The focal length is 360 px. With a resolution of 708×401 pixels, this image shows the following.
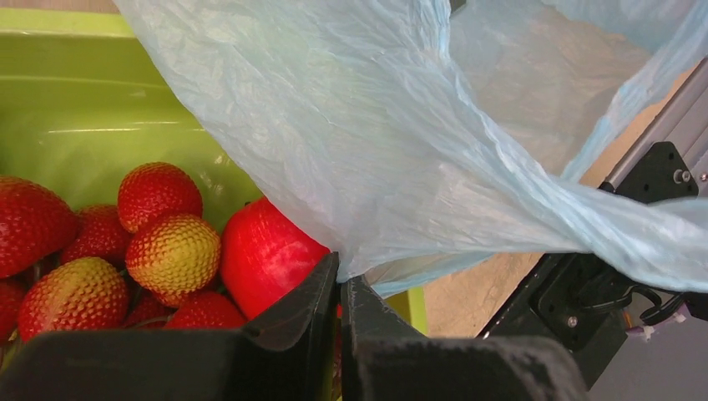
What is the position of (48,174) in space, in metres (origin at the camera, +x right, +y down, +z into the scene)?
(-0.164, -0.016, 0.187)

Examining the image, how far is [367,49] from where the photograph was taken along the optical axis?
0.14 metres

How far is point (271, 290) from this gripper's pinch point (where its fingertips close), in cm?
3.5

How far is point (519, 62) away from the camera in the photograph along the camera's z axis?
196 mm

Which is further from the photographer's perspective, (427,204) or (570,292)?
(570,292)

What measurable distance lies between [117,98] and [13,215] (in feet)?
0.23

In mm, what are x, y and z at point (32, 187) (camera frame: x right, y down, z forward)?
(-136, -7, 148)

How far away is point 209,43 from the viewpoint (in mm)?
138

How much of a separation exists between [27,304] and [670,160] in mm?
460

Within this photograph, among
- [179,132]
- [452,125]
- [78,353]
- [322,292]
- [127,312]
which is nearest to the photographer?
[78,353]

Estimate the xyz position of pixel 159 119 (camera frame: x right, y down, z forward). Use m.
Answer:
(-0.111, -0.047, 0.199)

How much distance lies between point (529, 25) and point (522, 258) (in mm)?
179

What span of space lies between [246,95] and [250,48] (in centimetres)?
1.9

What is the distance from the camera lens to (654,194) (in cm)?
32.1

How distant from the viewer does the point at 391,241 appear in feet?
0.42

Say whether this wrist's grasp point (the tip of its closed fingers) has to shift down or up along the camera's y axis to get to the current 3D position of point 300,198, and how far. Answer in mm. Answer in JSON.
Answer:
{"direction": "up", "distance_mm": 26}

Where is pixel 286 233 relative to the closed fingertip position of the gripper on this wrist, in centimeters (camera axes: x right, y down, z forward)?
(-2.4, -1.1, 1.1)

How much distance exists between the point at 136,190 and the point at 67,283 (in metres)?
0.05

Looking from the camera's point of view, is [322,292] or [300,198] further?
[300,198]

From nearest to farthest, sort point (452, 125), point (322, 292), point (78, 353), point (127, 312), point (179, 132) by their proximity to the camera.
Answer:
point (78, 353)
point (322, 292)
point (452, 125)
point (127, 312)
point (179, 132)

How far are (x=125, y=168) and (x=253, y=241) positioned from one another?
0.10 m

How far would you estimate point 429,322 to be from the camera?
27.1cm

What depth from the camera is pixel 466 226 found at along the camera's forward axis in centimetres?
12.4

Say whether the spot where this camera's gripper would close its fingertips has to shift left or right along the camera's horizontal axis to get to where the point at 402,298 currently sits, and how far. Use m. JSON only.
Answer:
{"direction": "right", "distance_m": 0.030}

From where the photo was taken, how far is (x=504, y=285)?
0.958ft

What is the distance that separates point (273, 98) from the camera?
141 mm
